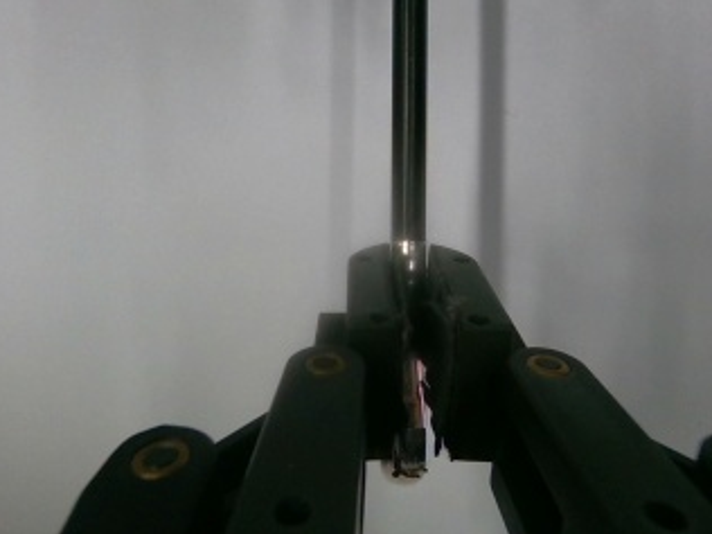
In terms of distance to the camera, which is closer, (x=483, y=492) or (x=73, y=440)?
(x=483, y=492)

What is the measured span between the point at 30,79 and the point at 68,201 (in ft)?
0.162

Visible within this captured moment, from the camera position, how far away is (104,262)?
0.631 feet

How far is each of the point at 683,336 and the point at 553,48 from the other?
103 mm

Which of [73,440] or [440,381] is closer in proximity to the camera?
[440,381]

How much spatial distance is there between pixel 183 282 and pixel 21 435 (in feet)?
0.336

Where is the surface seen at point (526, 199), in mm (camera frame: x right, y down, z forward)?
(57, -23, 162)

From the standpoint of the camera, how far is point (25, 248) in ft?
0.650

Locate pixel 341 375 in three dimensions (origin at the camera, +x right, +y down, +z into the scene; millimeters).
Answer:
(-2, 15, 68)

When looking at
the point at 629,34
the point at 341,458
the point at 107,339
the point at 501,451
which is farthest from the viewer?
the point at 107,339

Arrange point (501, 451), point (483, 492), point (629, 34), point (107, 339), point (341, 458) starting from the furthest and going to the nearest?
1. point (107, 339)
2. point (483, 492)
3. point (629, 34)
4. point (501, 451)
5. point (341, 458)

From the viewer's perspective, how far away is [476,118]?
0.163 metres

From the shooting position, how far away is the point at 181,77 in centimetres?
17.9

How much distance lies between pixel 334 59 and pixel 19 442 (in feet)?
0.667

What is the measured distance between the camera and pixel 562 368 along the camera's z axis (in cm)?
7.1

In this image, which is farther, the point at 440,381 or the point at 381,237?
the point at 381,237

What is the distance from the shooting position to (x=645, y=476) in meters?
0.051

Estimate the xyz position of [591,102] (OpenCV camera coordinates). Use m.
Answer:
(0.076, -0.053, 0.156)

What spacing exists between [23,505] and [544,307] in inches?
9.03

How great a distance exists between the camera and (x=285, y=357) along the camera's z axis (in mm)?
183

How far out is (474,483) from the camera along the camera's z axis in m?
0.175

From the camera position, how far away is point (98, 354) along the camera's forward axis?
197 millimetres

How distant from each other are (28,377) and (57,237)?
0.061 m
